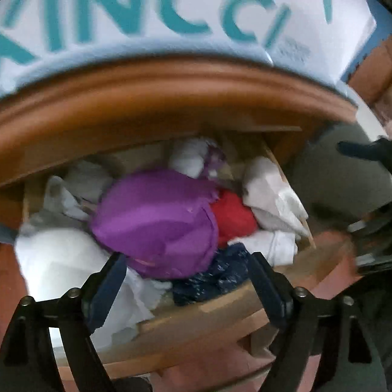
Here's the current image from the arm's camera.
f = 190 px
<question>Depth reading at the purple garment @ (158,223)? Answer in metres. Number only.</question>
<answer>0.169</answer>
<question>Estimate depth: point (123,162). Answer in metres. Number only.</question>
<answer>0.260</answer>
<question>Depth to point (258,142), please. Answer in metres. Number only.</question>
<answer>0.270</answer>
